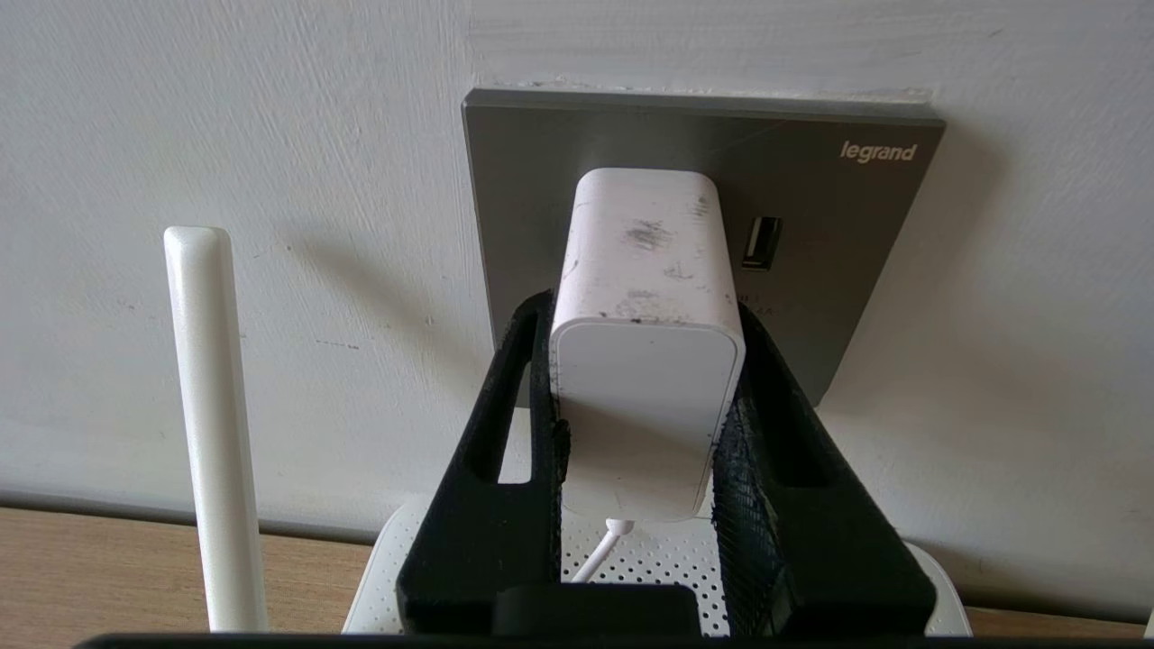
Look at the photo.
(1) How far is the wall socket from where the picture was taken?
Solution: 12.2 centimetres.
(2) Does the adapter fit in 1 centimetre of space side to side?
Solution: No.
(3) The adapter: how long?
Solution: 7.4 centimetres.
